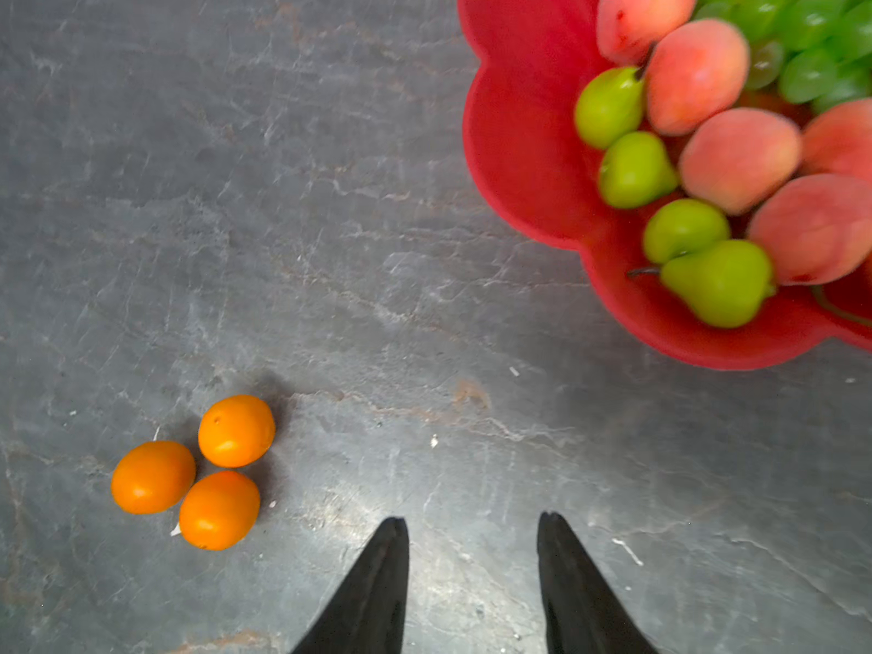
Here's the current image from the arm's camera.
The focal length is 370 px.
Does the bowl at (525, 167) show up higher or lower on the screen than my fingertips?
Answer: In the shot, the bowl at (525, 167) appears higher than the fingertips.
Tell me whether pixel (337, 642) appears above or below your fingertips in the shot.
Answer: Pixel (337, 642) appears below the fingertips in the shot.
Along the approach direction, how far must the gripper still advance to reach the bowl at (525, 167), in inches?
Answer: Still 4.6 inches.
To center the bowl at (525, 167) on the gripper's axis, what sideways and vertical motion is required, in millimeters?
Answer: It's 23 millimeters to the right and 73 millimeters up in the gripper's frame.
